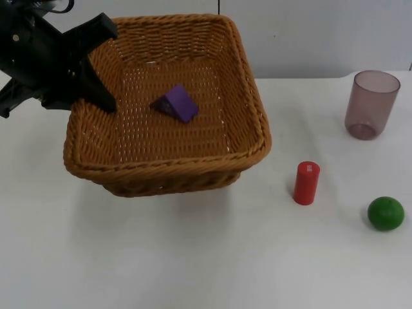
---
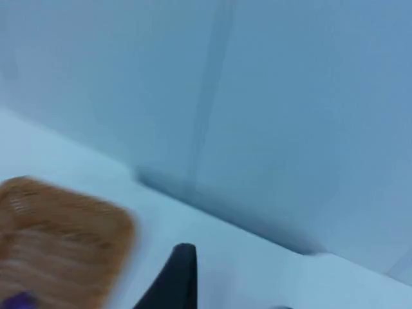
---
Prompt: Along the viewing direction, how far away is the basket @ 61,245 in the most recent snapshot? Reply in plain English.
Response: The basket @ 61,245 in the most recent snapshot sits about 644 millimetres away.

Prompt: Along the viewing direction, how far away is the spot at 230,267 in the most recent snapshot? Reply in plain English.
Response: About 683 millimetres from the camera.

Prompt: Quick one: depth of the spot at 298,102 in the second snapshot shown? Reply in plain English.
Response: 510 millimetres from the camera.

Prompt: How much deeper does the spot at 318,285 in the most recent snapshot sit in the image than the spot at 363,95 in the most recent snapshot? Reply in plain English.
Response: Around 214 millimetres, I think.

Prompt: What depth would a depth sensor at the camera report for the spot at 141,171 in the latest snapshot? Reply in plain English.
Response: I'd estimate 786 millimetres.

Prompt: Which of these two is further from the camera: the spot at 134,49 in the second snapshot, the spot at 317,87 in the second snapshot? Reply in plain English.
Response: The spot at 134,49 in the second snapshot is further.

